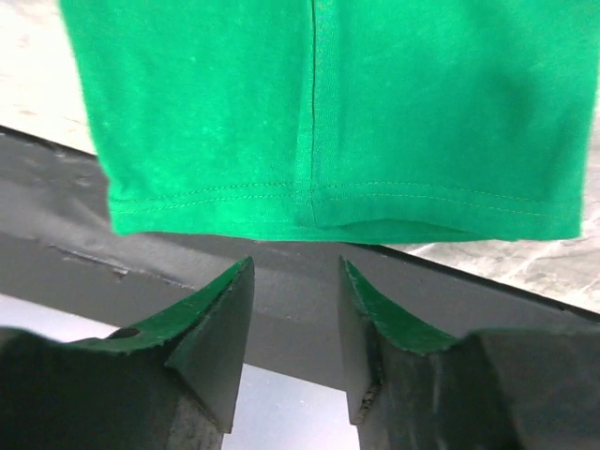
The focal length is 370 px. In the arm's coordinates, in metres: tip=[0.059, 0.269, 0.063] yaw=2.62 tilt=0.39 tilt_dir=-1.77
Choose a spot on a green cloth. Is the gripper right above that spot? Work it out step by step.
Green cloth: pixel (352, 121)
Where the gripper would land: (308, 219)
Gap right in the image: about 0.020 m
Gap up in the image: about 0.048 m
Image right, in the arm's axes = (cos(yaw), sin(yaw)) = (cos(2.62), sin(2.62)) = (-0.867, 0.498)
Image up, in the arm's axes = (-sin(yaw), cos(yaw)) = (-0.498, -0.867)
Move = gap right * image right + gap up * image up = 0.020 * (-0.867, 0.498) + 0.048 * (-0.498, -0.867) = (-0.041, -0.032) m
Goal = tip + move = (0.059, 0.269) + (-0.041, -0.032) = (0.018, 0.237) m
Length of the move = sqrt((-0.041)^2 + (-0.032)^2) = 0.052 m
Lined up (within 0.02 m)? 0.052 >= 0.02, so no
